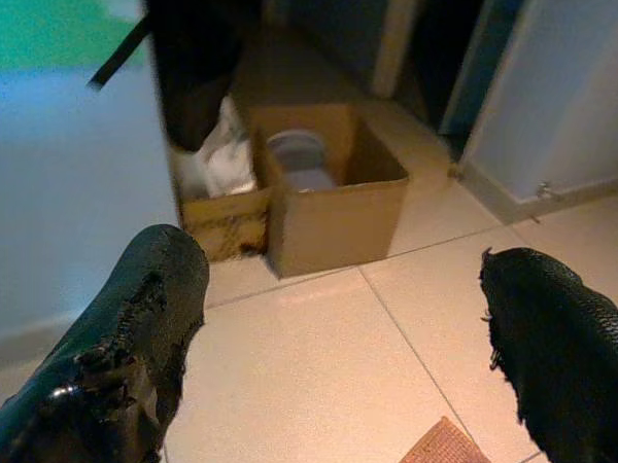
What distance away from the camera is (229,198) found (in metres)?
0.930

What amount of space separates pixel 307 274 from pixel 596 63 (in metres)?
0.834

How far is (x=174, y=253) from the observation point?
0.085m

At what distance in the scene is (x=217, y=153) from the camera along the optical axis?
910 mm

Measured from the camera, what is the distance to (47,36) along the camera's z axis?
50.5 cm

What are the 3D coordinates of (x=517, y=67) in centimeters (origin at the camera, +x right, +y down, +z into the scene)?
(56.9, -44.9, 111.7)

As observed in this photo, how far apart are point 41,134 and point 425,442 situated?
2.741 feet

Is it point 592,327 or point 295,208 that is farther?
point 295,208

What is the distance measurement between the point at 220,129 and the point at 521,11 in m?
0.849

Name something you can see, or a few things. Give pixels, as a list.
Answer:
- pale round container (300, 156)

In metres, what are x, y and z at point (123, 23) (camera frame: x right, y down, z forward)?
(-0.234, -0.263, 0.522)

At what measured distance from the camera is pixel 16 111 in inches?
21.90

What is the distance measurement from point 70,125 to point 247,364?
0.562 m

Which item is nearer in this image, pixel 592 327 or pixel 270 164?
pixel 592 327

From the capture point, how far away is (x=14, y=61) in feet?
1.681

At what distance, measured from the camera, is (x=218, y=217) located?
3.170 ft

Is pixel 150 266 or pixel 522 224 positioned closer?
pixel 150 266

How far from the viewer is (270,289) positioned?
101.4 centimetres
